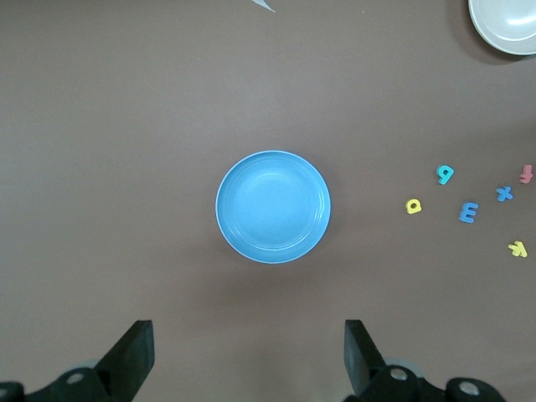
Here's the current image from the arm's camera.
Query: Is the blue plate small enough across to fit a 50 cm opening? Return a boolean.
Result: true
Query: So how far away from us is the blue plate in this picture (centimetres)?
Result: 57.5 cm
